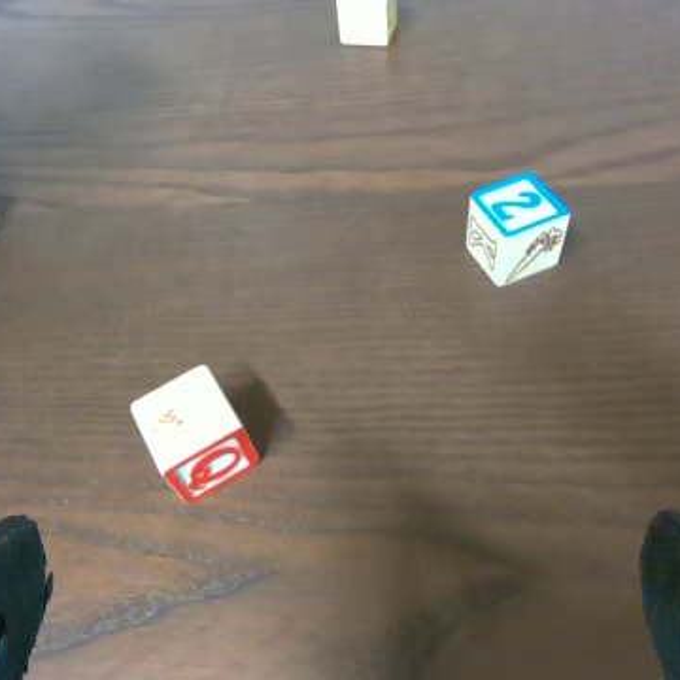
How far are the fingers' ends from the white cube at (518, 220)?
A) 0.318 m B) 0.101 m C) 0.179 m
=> C
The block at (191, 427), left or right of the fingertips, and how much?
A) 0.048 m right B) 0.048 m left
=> B
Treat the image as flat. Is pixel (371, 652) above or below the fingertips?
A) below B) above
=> A
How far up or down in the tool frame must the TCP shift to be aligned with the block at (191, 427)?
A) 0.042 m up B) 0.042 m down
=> B
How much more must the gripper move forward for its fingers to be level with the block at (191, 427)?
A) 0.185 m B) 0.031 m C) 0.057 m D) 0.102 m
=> D
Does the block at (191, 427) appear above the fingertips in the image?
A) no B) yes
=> B
